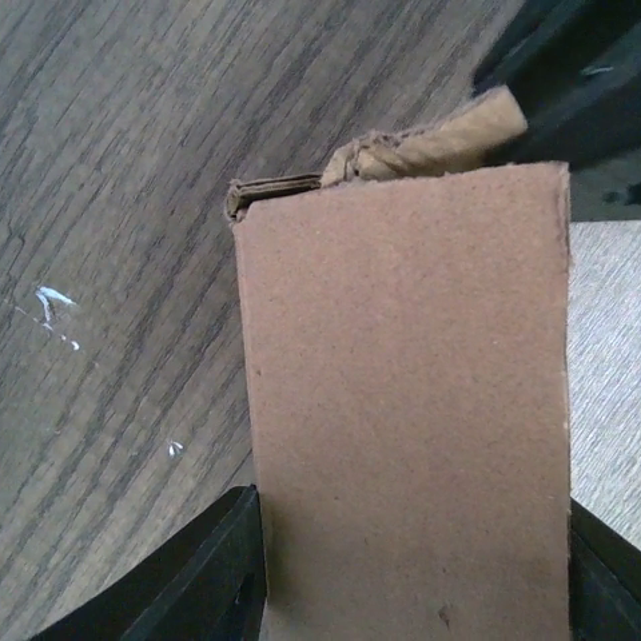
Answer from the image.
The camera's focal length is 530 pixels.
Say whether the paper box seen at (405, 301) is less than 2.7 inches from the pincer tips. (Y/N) Y
